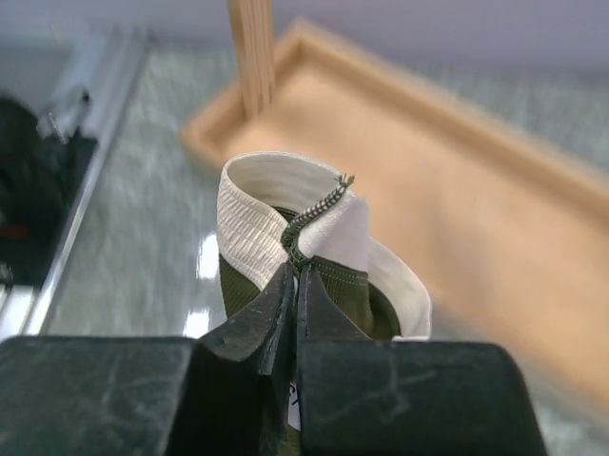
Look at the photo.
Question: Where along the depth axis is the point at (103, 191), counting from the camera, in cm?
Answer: Looks like 44.4 cm.

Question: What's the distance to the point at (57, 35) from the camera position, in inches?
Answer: Its depth is about 21.3 in.

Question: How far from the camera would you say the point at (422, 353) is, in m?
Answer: Looks like 0.033 m.

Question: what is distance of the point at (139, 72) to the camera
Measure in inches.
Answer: The camera is 20.6 in from the point at (139, 72).

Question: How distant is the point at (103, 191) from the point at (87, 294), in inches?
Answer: Close to 4.9 in.

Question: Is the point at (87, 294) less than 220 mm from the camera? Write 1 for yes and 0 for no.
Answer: 0

